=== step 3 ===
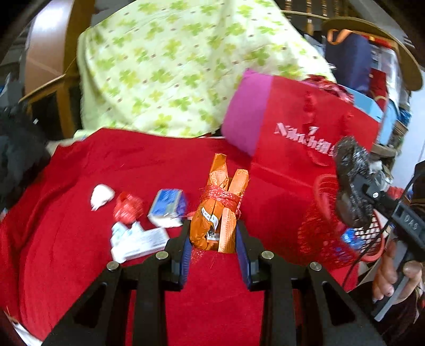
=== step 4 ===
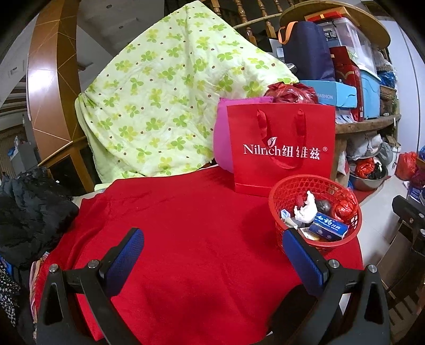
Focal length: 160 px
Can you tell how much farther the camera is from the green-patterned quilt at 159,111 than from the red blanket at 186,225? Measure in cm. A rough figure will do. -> about 49 cm
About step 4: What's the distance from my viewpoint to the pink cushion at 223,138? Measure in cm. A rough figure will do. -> about 75 cm
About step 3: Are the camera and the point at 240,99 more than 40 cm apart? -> yep
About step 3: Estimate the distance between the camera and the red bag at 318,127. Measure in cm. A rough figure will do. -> about 36 cm
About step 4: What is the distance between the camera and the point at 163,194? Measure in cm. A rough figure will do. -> about 76 cm
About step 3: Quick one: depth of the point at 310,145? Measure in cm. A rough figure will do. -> about 40 cm
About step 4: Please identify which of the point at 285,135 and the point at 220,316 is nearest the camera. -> the point at 220,316
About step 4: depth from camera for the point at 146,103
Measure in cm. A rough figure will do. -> about 99 cm
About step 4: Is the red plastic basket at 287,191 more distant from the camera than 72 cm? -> nope
